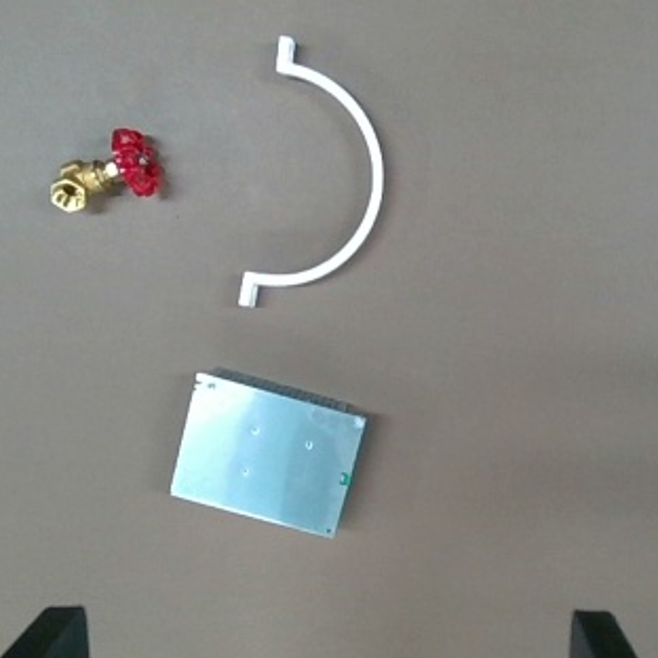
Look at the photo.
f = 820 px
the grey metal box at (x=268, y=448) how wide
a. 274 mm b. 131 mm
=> b
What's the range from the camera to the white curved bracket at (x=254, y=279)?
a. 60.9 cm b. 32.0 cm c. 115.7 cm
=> a
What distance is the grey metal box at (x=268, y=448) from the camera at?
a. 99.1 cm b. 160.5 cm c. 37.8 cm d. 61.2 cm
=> d
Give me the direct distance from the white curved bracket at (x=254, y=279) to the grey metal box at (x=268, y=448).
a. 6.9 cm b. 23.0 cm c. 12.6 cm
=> c
